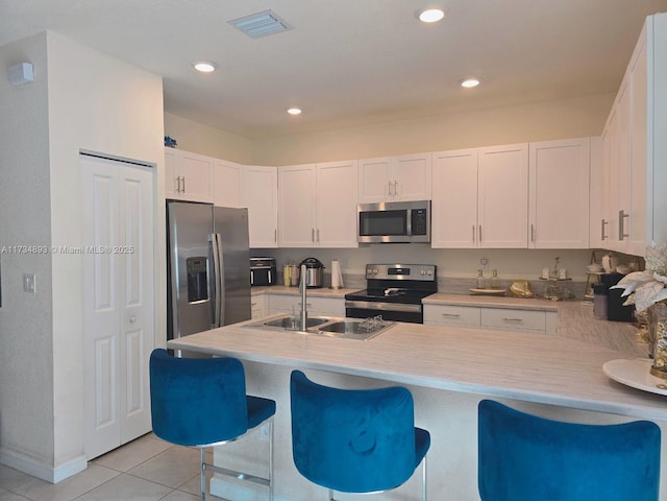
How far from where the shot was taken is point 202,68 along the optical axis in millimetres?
3092

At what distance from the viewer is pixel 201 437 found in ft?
5.99

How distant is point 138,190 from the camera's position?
3.17 m

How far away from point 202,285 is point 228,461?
1.51 metres

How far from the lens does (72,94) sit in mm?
2688

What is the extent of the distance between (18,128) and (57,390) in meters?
1.61

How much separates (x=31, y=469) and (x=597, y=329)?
354 cm

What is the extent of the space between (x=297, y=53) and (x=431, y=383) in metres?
2.27

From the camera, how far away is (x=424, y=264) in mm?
4477

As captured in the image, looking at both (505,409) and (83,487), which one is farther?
(83,487)

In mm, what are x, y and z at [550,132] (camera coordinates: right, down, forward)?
(1940, -1056, 3922)

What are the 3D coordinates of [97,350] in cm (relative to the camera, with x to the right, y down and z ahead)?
(-155, 65, 289)

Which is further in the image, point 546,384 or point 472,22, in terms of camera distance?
point 472,22

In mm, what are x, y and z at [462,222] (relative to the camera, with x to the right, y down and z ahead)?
(1163, -250, 3971)

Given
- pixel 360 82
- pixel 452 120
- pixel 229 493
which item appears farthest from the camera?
pixel 452 120

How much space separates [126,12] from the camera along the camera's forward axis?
2.35m

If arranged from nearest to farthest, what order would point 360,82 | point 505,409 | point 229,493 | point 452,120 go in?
1. point 505,409
2. point 229,493
3. point 360,82
4. point 452,120

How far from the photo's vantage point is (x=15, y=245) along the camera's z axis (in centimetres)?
277

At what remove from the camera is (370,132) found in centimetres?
471

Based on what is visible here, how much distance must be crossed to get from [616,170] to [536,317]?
53.8 inches

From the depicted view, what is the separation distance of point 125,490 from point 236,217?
226 centimetres

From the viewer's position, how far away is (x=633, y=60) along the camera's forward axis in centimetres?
196

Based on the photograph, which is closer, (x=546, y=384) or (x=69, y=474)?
(x=546, y=384)
